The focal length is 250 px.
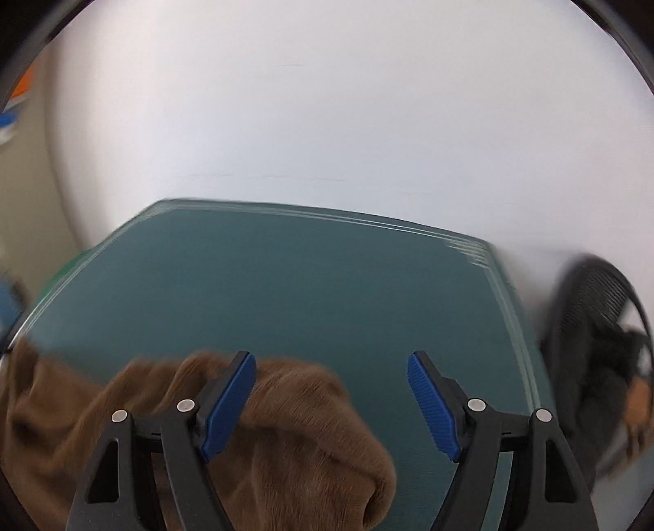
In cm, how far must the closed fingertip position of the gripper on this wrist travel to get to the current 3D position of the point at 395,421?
10.7

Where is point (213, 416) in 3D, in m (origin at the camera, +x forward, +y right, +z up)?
(0.066, -0.036, -0.043)

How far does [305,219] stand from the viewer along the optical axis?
1.342 feet

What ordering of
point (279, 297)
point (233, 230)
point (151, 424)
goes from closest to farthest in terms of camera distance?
point (151, 424) → point (279, 297) → point (233, 230)

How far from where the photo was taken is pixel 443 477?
135mm

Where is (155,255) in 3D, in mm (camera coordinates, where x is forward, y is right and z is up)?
(319, -258, 36)

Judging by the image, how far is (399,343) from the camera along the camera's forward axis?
236mm

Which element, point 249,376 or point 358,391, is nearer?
point 249,376

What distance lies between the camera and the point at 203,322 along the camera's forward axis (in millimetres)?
239

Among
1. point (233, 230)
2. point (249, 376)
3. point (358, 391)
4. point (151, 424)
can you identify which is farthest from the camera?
point (233, 230)

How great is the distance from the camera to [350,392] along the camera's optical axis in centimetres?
19.6

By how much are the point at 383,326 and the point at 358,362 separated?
5.2cm

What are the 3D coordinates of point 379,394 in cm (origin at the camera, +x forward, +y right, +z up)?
(19.5, 4.5, -9.7)

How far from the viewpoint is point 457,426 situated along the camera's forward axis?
0.201 feet

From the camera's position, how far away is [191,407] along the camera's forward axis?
0.07 metres

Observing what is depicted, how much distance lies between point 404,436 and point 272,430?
10.2 cm

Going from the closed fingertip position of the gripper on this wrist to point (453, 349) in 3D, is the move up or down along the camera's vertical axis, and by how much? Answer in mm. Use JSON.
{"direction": "down", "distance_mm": 36}

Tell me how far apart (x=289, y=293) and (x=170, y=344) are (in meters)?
0.14

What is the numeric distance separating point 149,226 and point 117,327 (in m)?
0.25

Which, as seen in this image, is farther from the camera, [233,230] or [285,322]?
[233,230]

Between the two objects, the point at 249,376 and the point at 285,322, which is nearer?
the point at 249,376

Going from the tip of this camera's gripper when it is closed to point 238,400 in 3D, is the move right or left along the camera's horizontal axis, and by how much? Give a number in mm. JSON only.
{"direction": "left", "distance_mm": 35}

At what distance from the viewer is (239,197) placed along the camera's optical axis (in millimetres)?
450

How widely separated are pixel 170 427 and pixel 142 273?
31.5cm

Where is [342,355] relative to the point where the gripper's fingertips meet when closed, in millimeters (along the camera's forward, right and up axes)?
(95, 14, -34)

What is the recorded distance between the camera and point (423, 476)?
0.14 m
